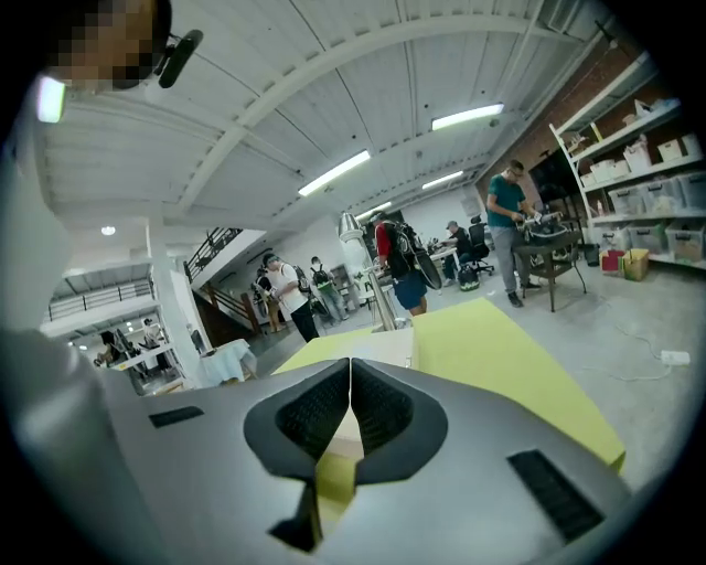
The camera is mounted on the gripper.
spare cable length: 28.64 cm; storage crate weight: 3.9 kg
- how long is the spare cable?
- the spare cable is 28.64 cm long.
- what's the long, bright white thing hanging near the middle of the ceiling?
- it's a ceiling light.
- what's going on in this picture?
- a gripper hovers over a yellow surface in a big white workshop-like room where several people are standing around or working.
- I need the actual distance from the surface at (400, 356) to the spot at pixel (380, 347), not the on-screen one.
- about 3.3 inches
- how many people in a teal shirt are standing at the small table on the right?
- there's one person in a teal shirt there.
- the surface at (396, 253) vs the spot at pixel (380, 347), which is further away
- the surface at (396, 253)
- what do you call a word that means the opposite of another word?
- an antonym
